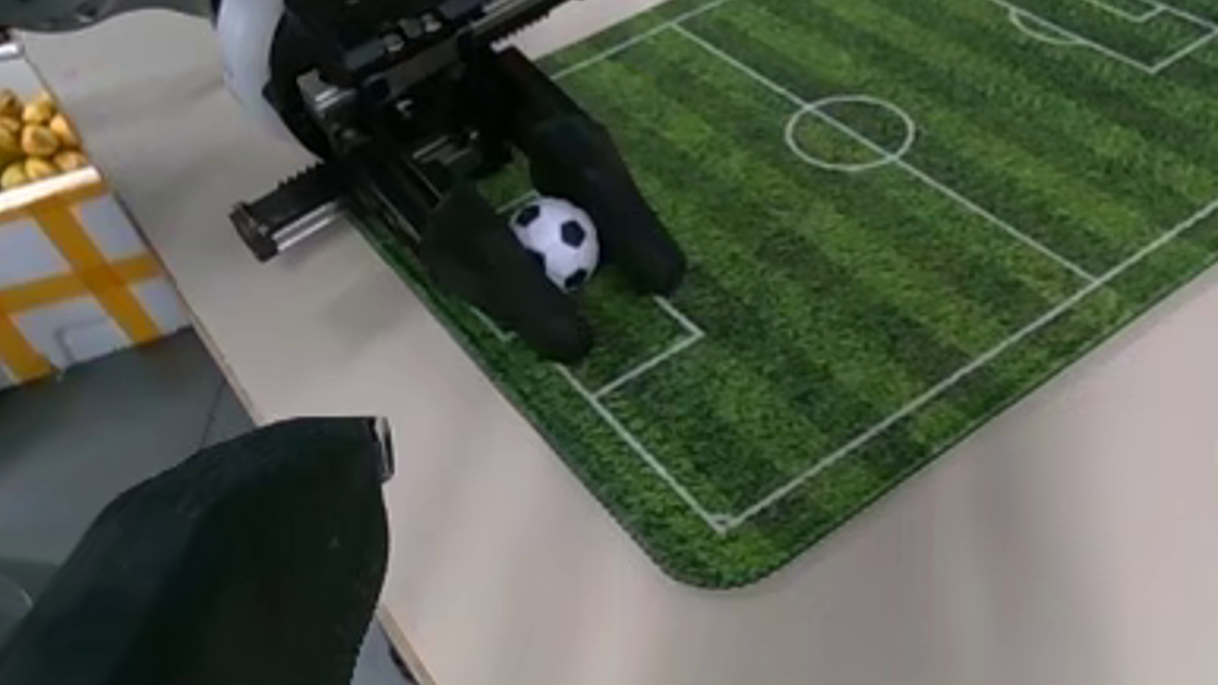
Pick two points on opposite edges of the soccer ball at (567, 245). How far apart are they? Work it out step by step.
Actual size ≈ 2.1 cm
Opposite edges: (532, 202), (589, 273)
Size in pixels = sqrt((589 - 532)^2 + (273 - 202)^2) = 91 px
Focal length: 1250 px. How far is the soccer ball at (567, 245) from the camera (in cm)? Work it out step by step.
Distance from the camera = focal length * actual size / size in pixels = 1250 * 2.1 / 91 = 28.8 cm
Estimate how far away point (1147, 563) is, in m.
0.229
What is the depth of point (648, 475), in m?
0.260
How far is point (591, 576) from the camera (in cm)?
24.5
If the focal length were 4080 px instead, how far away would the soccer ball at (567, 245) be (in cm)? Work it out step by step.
Distance from the camera = focal length * actual size / size in pixels = 4080 * 2.1 / 91 = 94.2 cm
